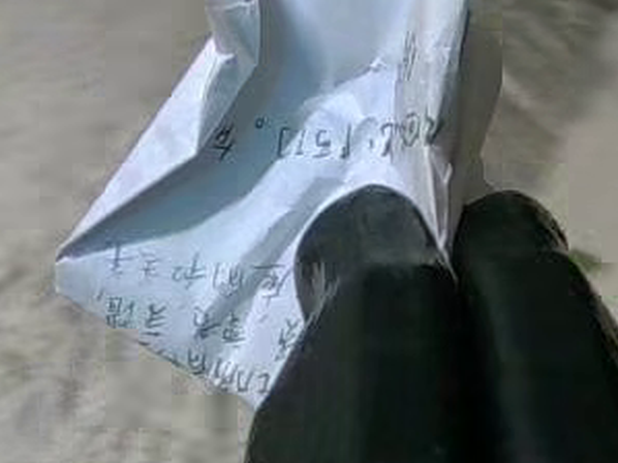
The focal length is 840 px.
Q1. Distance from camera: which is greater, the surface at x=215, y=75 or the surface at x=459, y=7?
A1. the surface at x=215, y=75

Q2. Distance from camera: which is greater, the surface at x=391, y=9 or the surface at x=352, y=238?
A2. the surface at x=391, y=9

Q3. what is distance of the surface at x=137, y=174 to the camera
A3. 5.3 inches

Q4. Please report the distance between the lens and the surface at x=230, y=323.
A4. 5.2 inches

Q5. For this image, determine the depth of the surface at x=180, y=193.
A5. 5.3 inches

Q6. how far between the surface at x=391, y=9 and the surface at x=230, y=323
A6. 2.1 inches

